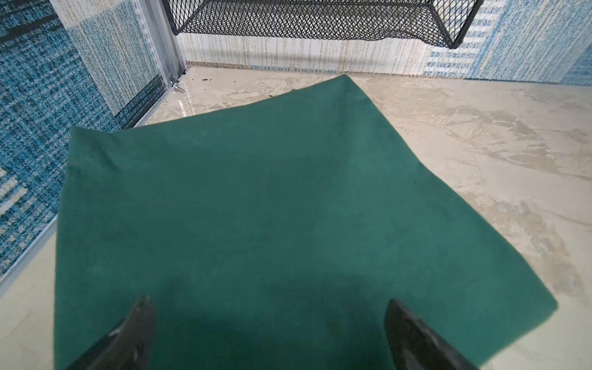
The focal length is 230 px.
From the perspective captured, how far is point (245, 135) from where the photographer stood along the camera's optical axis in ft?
0.640

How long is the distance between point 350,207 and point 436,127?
21.4 cm

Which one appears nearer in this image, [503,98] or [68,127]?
[68,127]

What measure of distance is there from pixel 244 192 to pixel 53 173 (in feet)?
0.831

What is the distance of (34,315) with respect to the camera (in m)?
0.149

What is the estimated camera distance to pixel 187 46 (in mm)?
399

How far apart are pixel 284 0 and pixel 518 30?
1.097 feet

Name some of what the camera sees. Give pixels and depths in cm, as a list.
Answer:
- dark green t-shirt (256, 192): 16.2 cm

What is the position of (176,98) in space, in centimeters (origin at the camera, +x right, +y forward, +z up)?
(-18.4, 33.3, 12.4)

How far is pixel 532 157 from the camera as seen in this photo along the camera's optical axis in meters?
0.277

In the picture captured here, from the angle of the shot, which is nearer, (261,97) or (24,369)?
(24,369)

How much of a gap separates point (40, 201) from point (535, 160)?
21.21 inches

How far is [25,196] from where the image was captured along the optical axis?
0.212 meters

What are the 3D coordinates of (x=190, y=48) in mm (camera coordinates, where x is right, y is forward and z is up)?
(-196, 401, 235)

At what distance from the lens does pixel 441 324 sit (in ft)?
0.433

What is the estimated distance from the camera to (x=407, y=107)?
33.1 cm

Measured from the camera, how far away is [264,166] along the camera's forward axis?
0.581ft

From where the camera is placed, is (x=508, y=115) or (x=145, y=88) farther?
(x=145, y=88)
